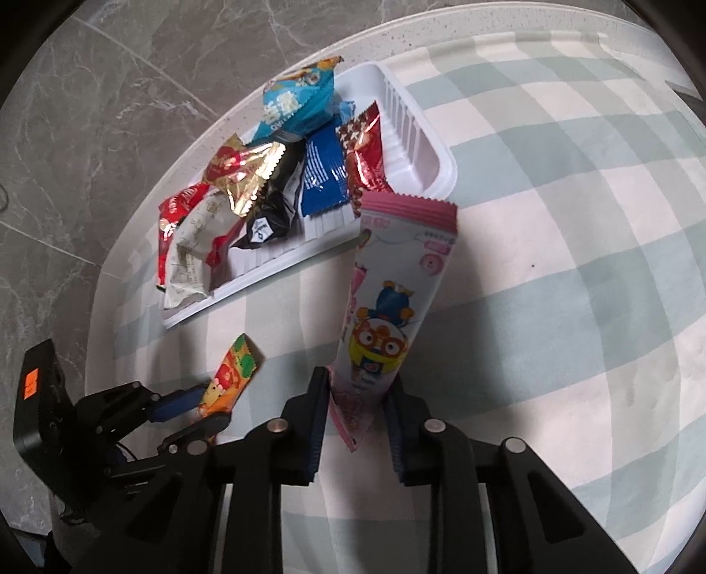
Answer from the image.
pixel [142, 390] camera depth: 0.164 m
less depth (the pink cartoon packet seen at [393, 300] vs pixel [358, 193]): The pink cartoon packet seen at [393, 300]
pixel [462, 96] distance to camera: 0.158 m
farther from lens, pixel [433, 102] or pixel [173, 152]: Pixel [173, 152]
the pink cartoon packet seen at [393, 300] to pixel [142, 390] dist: 0.218 m
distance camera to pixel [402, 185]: 0.158 m
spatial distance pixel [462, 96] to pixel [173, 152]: 0.340 m
